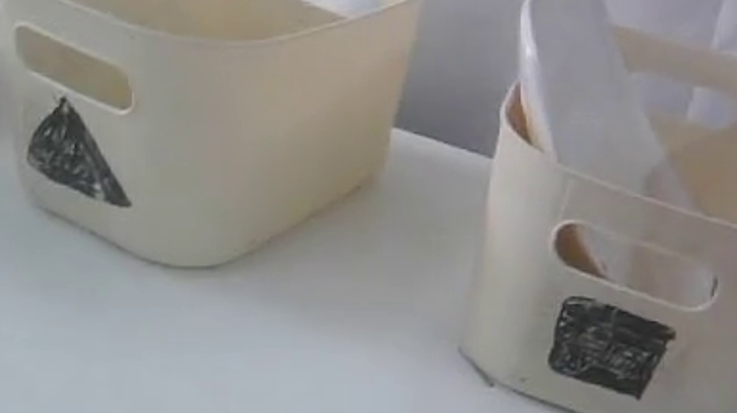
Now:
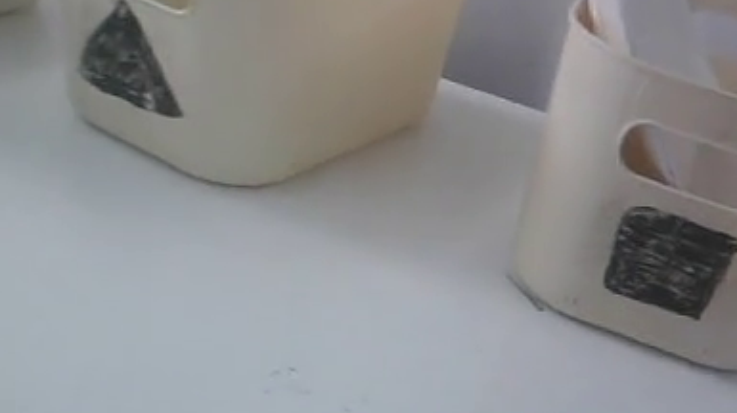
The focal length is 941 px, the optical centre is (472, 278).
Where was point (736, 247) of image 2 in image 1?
[670, 335]
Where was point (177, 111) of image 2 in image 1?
[125, 201]
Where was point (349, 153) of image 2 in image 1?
[300, 222]
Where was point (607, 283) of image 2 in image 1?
[552, 365]
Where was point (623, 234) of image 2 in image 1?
[563, 320]
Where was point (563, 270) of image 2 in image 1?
[508, 351]
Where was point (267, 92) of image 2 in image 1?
[213, 182]
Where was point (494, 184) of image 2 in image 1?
[444, 247]
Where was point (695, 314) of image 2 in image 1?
[637, 393]
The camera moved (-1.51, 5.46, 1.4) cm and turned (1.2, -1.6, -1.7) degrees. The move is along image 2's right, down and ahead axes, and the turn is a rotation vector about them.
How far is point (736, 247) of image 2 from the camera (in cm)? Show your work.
Match in image 1: (670, 335)
Lens distortion: small
With the camera's turn undone = (670, 335) rotated by (-1.2, 1.6, 1.7) degrees = (696, 362)
Parallax in y = 362 − 247 = 115 px
Pixels from centre = 362 − 278 = 84 px
Depth = (focal length × move down − pixels from centre × move ahead) / parallax = (941 × 5.46 − 84 × 1.4) / 115 = (5137.86 − 117.6) / 115 = 5020.26 / 115 = 43.7 cm
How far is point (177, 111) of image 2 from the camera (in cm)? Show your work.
Match in image 1: (125, 201)
Lens distortion: small
With the camera's turn undone = (125, 201) rotated by (-1.2, 1.6, 1.7) degrees = (157, 212)
Parallax in y = 212 − 111 = 101 px
Pixels from centre = 212 − 278 = -66 px
Depth = (focal length × move down − pixels from centre × move ahead) / parallax = (941 × 5.46 − (-66) × 1.4) / 101 = (5137.86 − (-92.4)) / 101 = 5230.26 / 101 = 51.8 cm
